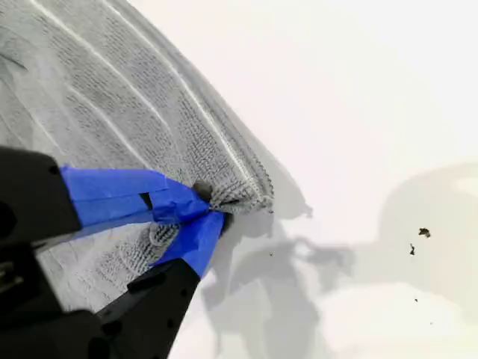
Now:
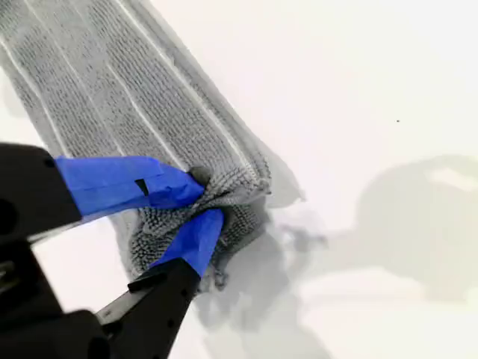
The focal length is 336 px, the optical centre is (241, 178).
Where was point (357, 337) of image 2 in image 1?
out of view
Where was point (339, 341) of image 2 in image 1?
out of view
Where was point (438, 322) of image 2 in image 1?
out of view
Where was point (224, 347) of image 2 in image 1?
out of view
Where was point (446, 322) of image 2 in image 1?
out of view
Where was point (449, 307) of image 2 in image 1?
out of view
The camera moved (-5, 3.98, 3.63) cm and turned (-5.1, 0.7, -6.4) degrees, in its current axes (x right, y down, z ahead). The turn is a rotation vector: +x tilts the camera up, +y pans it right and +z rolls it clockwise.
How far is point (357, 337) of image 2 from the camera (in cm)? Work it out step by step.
Match in image 1: out of view, so can't triangulate
Estimated depth ≈ 16.0 cm
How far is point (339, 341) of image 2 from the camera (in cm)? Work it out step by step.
Match in image 1: out of view, so can't triangulate
Estimated depth ≈ 16.4 cm
